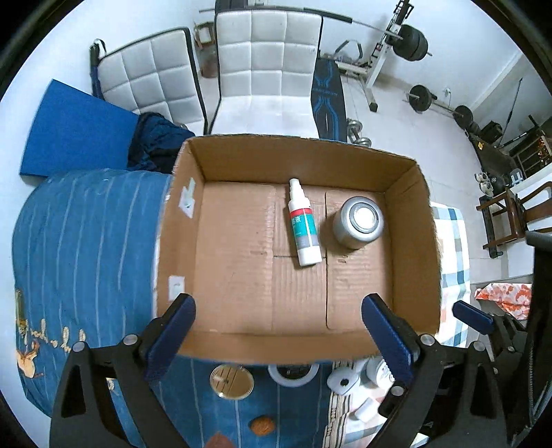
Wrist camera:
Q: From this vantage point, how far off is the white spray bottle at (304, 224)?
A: 302 millimeters
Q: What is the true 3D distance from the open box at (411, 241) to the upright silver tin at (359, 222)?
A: 96 millimeters
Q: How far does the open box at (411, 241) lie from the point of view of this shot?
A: 281 millimeters
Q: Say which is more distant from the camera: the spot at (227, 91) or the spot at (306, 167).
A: the spot at (227, 91)
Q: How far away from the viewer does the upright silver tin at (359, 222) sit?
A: 282 millimeters
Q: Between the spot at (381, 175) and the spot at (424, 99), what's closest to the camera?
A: the spot at (381, 175)
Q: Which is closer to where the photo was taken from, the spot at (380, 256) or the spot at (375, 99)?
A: the spot at (380, 256)
